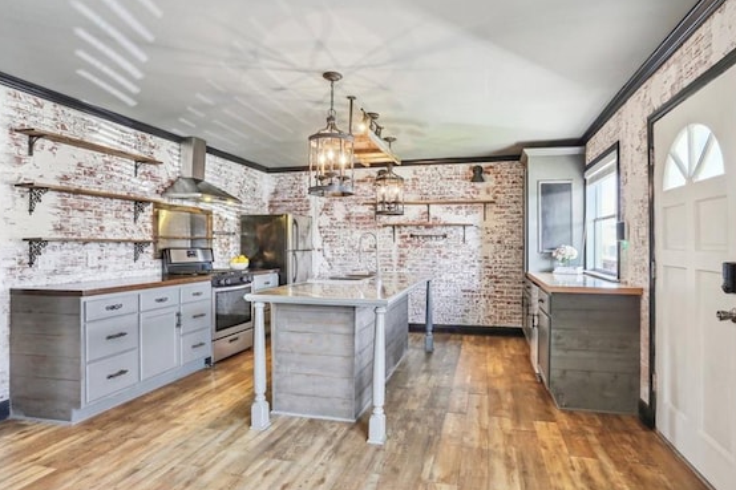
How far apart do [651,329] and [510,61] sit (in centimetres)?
209

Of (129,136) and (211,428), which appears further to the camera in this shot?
(129,136)

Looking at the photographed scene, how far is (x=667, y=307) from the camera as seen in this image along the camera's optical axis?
2.70 meters

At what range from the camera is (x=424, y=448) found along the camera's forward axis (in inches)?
106

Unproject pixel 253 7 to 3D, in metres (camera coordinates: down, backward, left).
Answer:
(-1.24, -2.29, 0.59)

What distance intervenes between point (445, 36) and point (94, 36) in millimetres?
2088

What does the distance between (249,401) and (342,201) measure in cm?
363

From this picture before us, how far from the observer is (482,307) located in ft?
19.7

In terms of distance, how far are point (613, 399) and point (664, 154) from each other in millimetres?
1817

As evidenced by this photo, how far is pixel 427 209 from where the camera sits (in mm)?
6215

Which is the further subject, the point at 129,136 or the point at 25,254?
the point at 129,136

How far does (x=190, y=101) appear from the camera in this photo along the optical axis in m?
3.82

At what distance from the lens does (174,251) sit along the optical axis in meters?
4.92

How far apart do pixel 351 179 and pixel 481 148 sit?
9.81 feet

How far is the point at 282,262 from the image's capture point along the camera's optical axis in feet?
19.5

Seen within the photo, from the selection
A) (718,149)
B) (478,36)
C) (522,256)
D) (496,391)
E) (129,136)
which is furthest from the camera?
(522,256)

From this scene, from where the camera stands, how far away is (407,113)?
4.08 metres

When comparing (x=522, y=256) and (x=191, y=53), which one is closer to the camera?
(x=191, y=53)

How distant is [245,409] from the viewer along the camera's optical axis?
3387 millimetres

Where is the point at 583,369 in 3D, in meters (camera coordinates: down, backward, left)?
(0.96, -3.28, -1.67)

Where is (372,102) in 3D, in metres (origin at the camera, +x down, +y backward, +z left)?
(-1.24, -3.77, -0.05)

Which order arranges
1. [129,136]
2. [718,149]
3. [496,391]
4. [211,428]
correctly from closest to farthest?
[718,149]
[211,428]
[496,391]
[129,136]

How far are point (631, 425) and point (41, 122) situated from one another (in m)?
5.01
